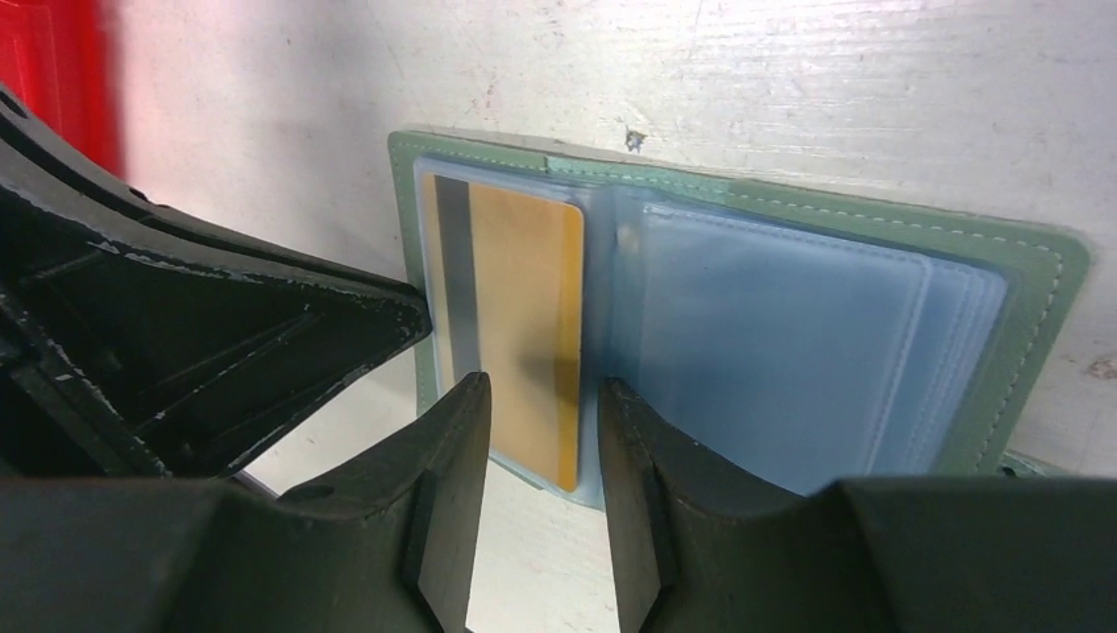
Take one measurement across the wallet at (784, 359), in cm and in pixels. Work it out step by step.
Actual size ≈ 14.3 cm
Edge pixels: (428, 300), (1023, 400)
Size in pixels = √((1023 − 428)² + (400 − 300)²) = 603 px
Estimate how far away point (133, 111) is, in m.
0.262
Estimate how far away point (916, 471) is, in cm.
11.5
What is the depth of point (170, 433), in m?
0.142
